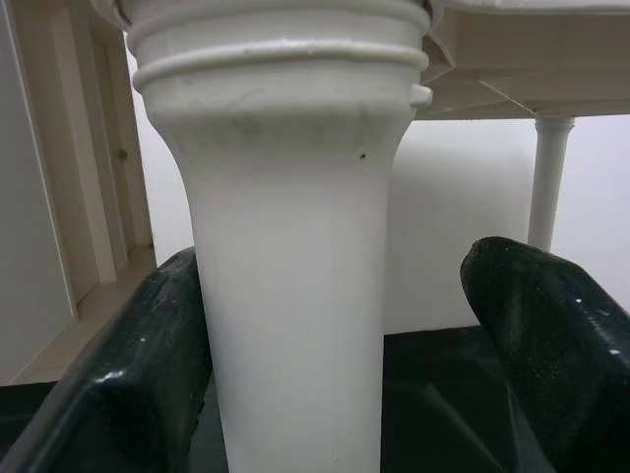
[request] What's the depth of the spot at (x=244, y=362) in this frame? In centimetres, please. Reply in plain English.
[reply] The distance between the lens and the spot at (x=244, y=362) is 7.0 cm.
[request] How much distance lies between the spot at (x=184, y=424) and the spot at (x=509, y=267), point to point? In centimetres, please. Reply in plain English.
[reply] Going straight from the spot at (x=184, y=424) to the spot at (x=509, y=267) covers 6.7 cm.
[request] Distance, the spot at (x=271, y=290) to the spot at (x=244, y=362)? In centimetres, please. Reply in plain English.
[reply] The spot at (x=271, y=290) and the spot at (x=244, y=362) sit about 1.6 cm from each other.
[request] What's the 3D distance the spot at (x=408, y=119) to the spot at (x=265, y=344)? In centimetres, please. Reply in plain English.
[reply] The distance separating the spot at (x=408, y=119) and the spot at (x=265, y=344) is roughly 4.3 cm.
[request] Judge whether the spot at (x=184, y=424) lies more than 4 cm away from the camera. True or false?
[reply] True
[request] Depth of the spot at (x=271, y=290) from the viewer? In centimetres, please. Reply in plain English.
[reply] The camera sees the spot at (x=271, y=290) at a depth of 6.3 cm.
